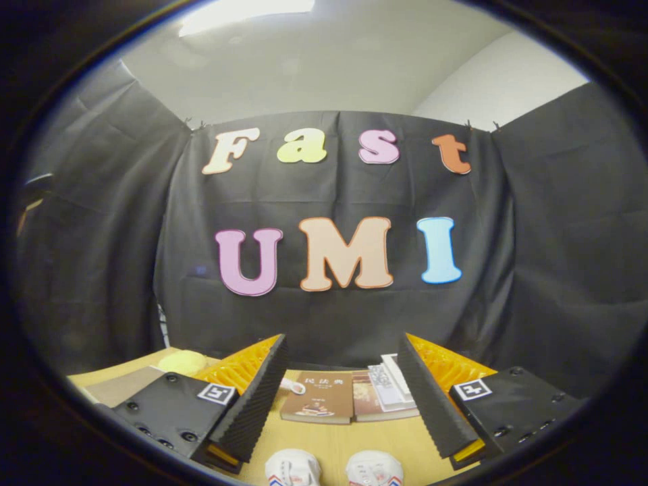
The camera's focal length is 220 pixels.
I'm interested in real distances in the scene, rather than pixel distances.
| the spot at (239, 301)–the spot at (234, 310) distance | 0.055 meters |
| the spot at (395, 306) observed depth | 0.783 meters |
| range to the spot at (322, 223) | 0.878 meters |
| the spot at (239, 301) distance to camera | 0.846 meters |
